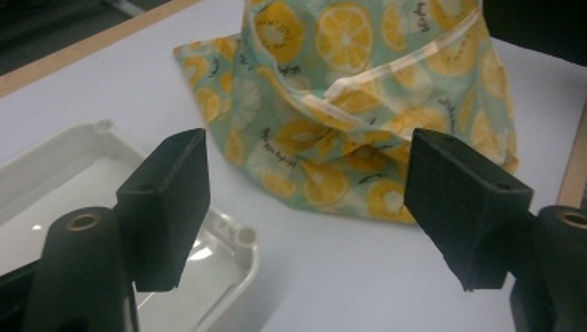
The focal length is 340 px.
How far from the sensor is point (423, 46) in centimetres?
24.2

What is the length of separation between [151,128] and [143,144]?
0.022 metres

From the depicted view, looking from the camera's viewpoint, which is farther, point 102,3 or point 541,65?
point 102,3

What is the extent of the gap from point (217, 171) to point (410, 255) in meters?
0.180

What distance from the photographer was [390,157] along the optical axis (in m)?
0.290

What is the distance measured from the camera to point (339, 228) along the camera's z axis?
11.21 inches

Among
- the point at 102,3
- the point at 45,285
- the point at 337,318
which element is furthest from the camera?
the point at 102,3

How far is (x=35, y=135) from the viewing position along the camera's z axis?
0.326m

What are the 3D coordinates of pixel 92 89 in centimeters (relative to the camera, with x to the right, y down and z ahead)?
(-22.2, -8.5, 37.3)

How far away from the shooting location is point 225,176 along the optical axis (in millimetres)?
310

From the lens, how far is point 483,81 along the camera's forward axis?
0.852ft

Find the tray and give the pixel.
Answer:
(228,241)

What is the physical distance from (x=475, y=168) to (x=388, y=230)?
215 mm

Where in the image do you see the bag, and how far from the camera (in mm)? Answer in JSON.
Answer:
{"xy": [363, 75], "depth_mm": 231}

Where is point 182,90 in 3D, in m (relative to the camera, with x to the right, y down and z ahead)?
(-0.124, -0.084, 0.381)

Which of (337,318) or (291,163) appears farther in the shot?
(291,163)

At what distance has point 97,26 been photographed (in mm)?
1647

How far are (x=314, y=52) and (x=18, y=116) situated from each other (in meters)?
0.314

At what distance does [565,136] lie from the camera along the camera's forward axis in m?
0.375
